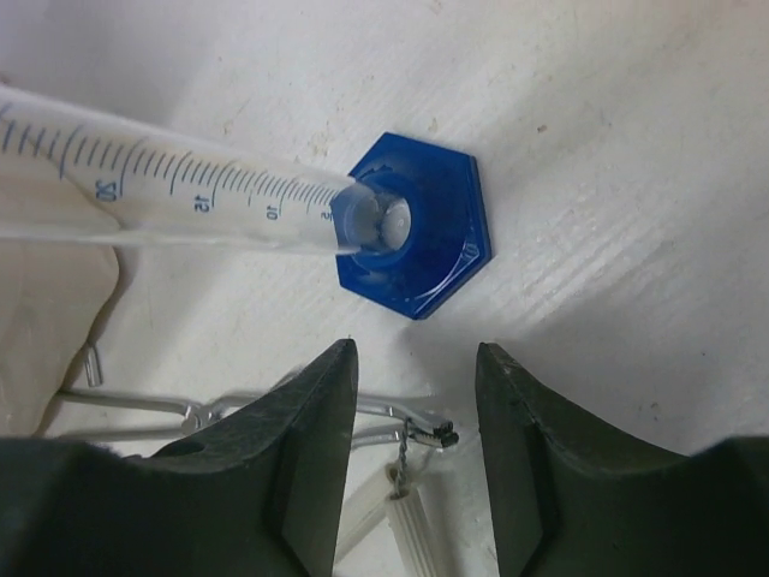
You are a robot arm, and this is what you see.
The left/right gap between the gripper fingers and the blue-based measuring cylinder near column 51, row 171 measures 6 centimeters left.
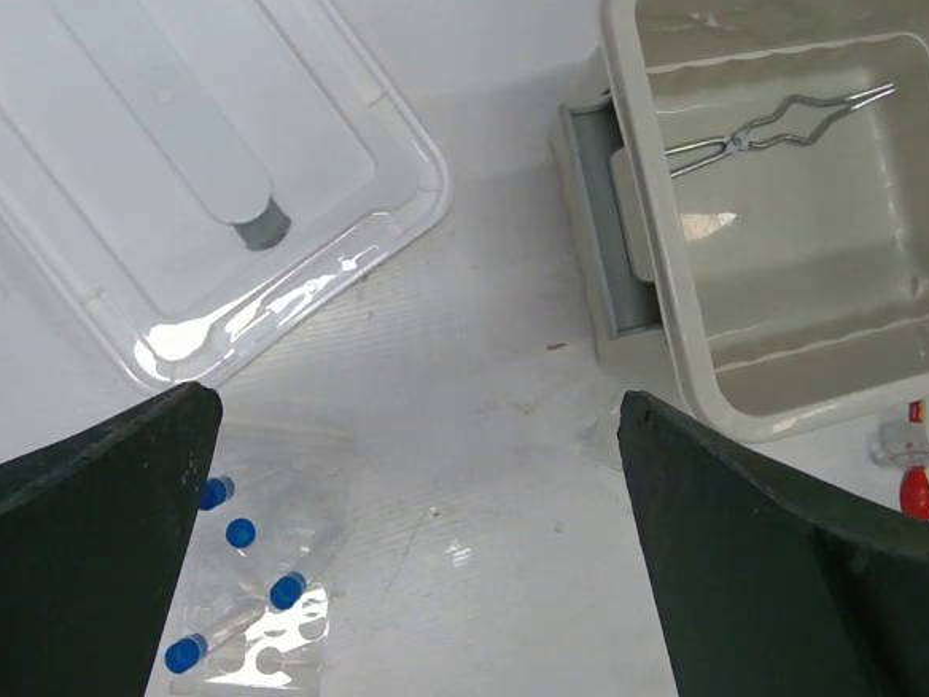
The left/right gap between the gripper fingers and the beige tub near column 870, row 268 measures 30 centimeters right.
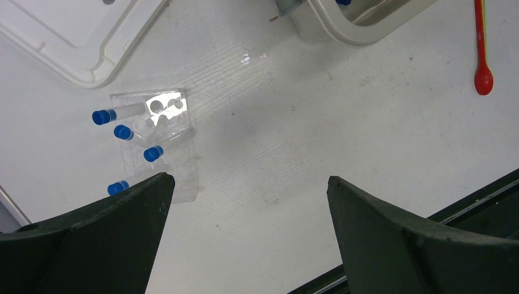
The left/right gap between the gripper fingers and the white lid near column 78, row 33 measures 20 centimeters left.
